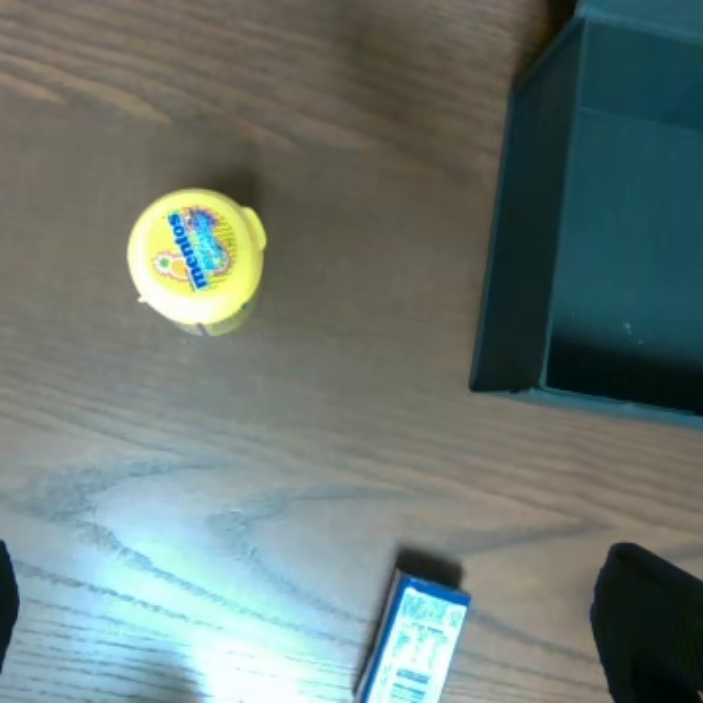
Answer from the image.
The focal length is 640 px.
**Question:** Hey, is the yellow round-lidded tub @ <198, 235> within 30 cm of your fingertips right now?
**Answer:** yes

